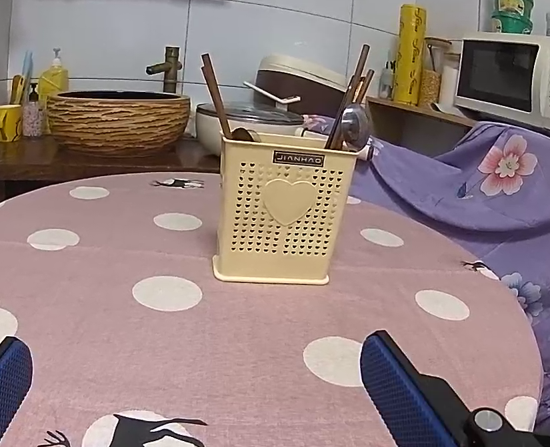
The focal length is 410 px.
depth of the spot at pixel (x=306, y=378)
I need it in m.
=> 0.314
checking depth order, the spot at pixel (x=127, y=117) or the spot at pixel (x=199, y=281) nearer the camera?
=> spot at pixel (x=199, y=281)
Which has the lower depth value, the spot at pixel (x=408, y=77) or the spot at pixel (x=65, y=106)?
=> spot at pixel (x=65, y=106)
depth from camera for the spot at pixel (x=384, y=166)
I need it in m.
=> 0.992
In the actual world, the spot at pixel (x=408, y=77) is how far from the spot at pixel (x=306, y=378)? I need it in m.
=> 1.274
